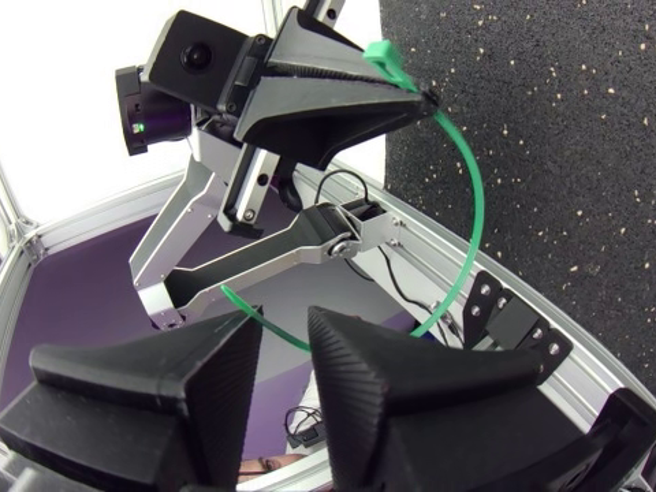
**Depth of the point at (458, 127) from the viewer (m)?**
0.33 meters.

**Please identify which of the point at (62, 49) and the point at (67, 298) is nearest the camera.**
The point at (62, 49).

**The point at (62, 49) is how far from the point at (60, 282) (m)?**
1.64 meters.

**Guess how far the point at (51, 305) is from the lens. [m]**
1.28 meters.

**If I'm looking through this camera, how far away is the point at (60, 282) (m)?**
1.39 meters.

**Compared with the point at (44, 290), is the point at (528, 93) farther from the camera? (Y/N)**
N.

